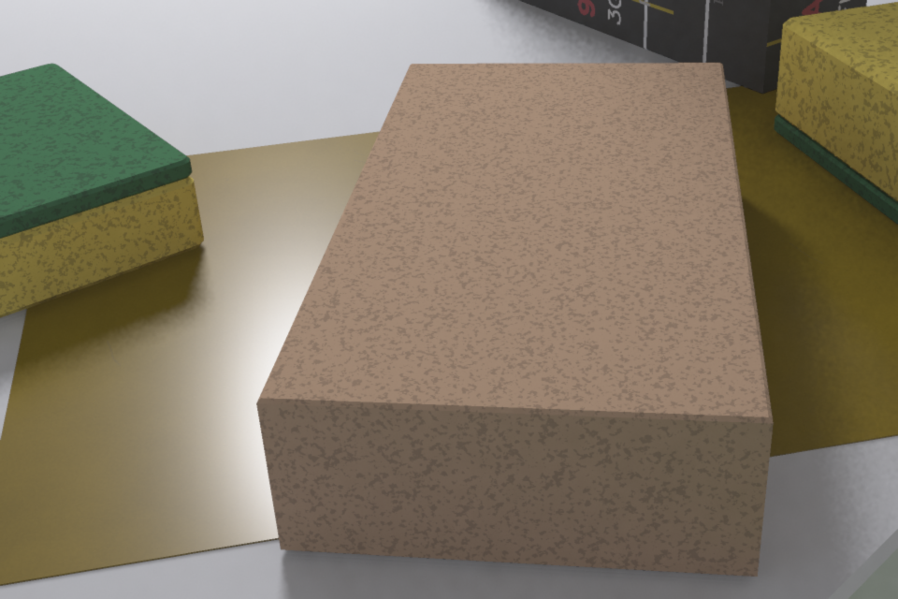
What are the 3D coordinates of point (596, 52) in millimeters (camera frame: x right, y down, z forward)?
(61, -101, 508)

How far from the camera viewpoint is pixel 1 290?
34.5 cm

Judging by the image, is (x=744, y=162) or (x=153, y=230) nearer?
(x=153, y=230)

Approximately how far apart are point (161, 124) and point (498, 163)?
0.618 ft

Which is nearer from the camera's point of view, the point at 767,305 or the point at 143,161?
the point at 767,305

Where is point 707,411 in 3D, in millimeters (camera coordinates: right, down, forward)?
(48, 21, 230)

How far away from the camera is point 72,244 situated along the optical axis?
353mm

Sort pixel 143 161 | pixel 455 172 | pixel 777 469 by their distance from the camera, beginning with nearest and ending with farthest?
1. pixel 777 469
2. pixel 455 172
3. pixel 143 161

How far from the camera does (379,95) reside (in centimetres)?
48.0

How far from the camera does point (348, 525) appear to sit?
0.835 feet

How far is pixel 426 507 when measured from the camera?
0.249m

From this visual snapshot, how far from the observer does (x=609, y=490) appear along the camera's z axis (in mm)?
240

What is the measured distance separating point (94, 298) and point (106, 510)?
0.098m

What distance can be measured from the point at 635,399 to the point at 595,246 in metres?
0.060

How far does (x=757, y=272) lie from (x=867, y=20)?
0.112m

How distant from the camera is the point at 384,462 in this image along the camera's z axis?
0.245 metres

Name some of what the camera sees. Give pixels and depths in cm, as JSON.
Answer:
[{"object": "box", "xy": [532, 331], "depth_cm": 25.6}]

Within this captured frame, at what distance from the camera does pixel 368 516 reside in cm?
25.3
